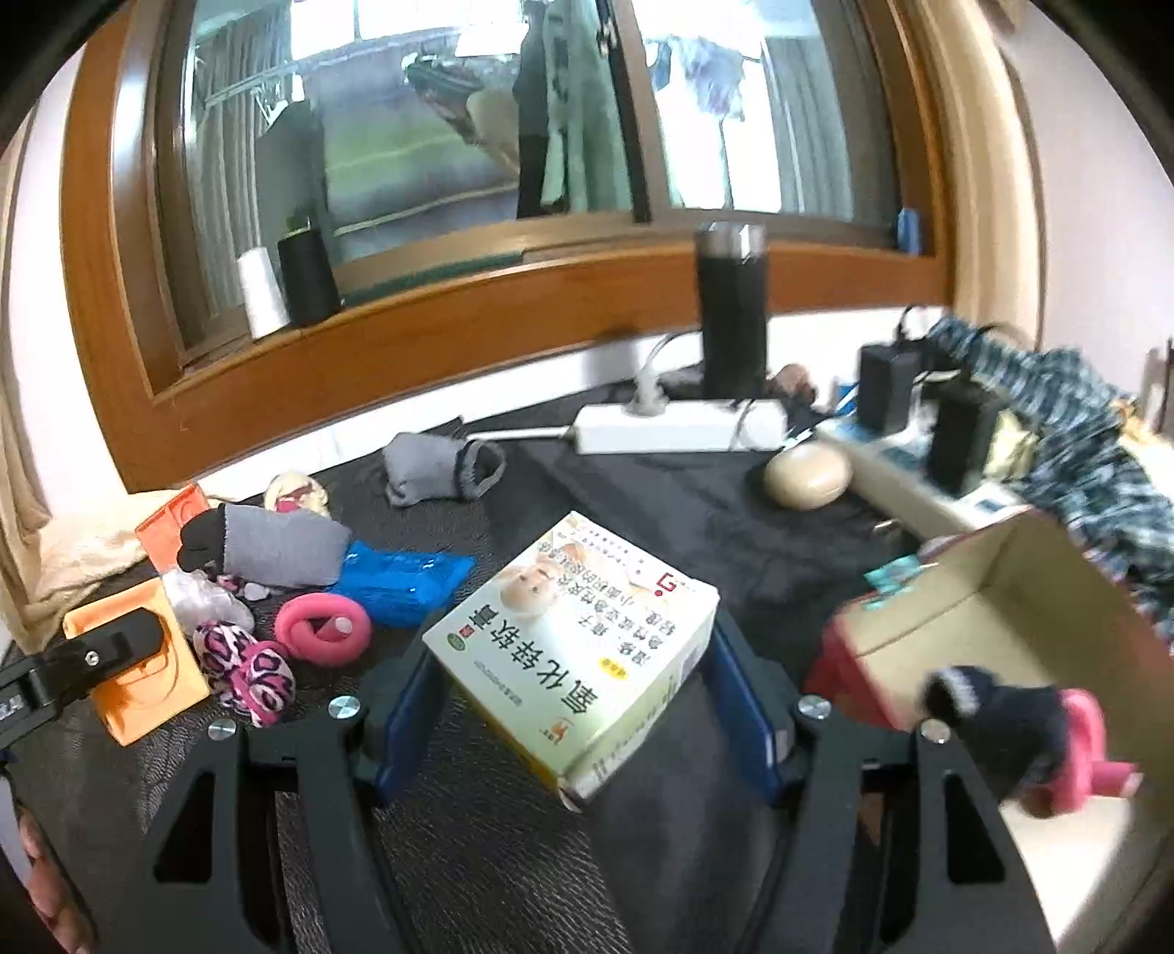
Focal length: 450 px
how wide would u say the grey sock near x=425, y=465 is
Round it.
5 cm

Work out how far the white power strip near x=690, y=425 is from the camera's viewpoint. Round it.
37 cm

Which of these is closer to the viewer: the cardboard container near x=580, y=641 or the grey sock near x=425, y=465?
The cardboard container

